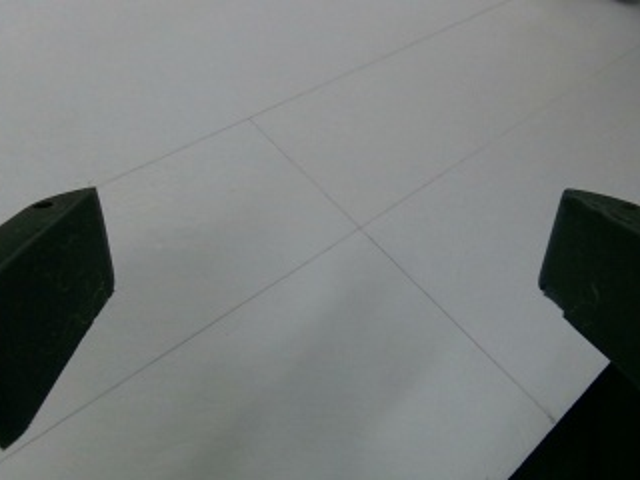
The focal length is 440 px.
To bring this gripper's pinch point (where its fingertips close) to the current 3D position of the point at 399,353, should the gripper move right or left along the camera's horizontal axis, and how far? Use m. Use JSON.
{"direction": "right", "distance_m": 0.032}

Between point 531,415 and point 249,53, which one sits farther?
point 249,53

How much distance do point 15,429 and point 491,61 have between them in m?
0.317

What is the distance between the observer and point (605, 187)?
23.7cm

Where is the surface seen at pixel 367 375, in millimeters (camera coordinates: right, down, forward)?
(18, 52, 168)

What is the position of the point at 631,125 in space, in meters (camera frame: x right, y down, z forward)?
(0.187, -0.069, 0.269)

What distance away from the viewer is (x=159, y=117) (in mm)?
236

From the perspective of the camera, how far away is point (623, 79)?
29.6cm

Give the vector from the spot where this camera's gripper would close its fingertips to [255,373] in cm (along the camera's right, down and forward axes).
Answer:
(-2.4, 5.5, 5.6)

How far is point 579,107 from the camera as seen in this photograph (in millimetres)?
274

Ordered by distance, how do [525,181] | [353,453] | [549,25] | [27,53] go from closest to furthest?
1. [353,453]
2. [525,181]
3. [27,53]
4. [549,25]

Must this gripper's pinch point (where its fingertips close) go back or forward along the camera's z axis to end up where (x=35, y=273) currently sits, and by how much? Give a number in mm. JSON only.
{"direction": "back", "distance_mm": 40}

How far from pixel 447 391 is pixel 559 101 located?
206 millimetres

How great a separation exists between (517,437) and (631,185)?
15.9 centimetres

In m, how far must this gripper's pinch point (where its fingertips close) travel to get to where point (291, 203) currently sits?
0.105

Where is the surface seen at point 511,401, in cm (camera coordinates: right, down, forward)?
(7.3, 6.1, 16.8)

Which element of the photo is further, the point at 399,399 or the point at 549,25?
the point at 549,25

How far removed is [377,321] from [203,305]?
7.2cm

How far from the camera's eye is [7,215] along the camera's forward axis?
191mm

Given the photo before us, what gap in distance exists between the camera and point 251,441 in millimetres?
150

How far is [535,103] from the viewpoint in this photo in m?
0.272

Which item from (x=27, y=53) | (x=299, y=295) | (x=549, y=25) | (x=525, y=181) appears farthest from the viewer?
(x=549, y=25)

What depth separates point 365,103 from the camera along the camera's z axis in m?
0.258

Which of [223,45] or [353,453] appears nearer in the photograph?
[353,453]

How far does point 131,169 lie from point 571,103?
0.263m

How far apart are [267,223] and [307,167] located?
4.1 cm

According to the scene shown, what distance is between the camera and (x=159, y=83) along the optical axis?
25.2cm
